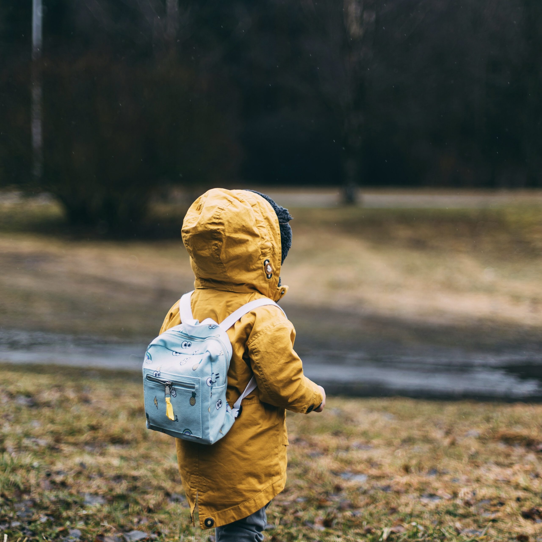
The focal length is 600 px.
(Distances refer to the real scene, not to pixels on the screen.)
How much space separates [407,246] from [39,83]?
10.5 metres

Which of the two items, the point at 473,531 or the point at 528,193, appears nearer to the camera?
the point at 473,531

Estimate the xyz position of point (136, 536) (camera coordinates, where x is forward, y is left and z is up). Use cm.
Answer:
(313, 70, -139)

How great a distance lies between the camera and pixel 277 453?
7.66 ft

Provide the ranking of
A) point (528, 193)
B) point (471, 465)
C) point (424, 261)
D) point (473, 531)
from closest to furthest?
1. point (473, 531)
2. point (471, 465)
3. point (424, 261)
4. point (528, 193)

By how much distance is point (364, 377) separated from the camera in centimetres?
736

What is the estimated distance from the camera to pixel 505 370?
7828mm

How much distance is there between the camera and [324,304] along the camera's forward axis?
11.8 meters

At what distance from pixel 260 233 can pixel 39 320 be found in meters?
8.56

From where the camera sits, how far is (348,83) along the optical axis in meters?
19.4

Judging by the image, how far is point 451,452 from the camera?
4.63 metres

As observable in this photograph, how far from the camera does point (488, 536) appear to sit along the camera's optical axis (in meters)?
3.09

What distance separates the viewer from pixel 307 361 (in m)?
7.97

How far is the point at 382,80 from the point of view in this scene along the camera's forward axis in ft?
64.1

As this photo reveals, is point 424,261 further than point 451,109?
No

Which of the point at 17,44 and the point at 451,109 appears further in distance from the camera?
the point at 451,109

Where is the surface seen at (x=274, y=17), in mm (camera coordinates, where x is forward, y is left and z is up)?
(24734, -145, 10493)

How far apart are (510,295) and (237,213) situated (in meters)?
11.3

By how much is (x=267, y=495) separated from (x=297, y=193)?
23.6 metres

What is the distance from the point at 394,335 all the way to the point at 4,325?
624 cm

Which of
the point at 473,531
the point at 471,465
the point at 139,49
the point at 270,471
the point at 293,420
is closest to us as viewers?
the point at 270,471

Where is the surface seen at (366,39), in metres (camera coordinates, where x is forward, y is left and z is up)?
(18.91, -3.03, 7.34)

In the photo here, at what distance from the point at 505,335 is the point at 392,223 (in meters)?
8.88
